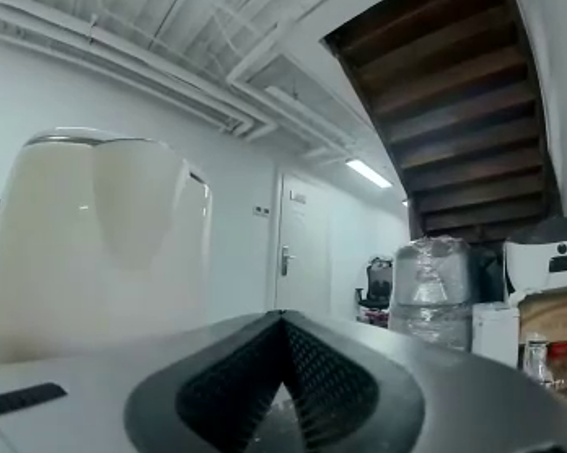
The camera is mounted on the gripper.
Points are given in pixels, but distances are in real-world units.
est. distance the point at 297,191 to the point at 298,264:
0.96 metres
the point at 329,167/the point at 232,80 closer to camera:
The point at 232,80
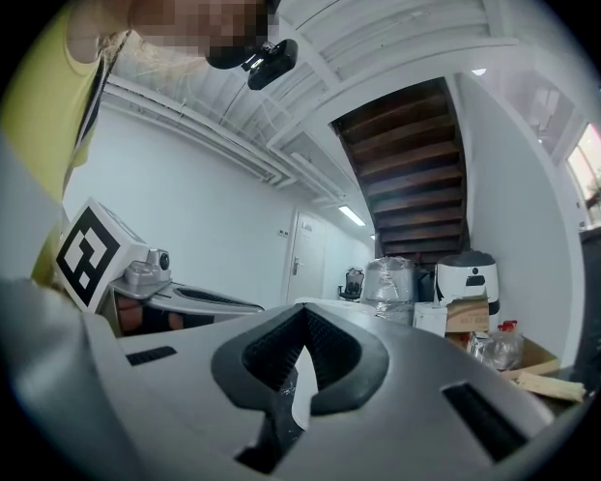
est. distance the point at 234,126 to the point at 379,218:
2.46 metres
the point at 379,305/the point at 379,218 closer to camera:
The point at 379,305
